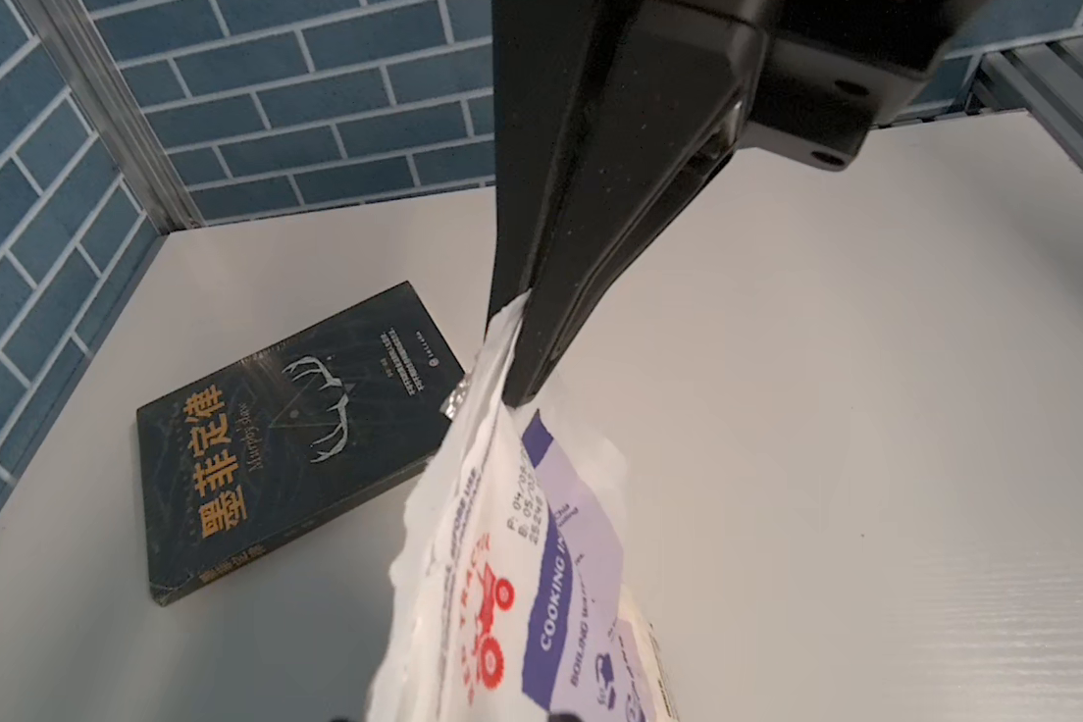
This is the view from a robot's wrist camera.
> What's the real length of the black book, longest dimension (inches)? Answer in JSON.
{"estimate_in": 8.2}
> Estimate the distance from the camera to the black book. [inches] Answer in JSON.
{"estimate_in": 16.0}
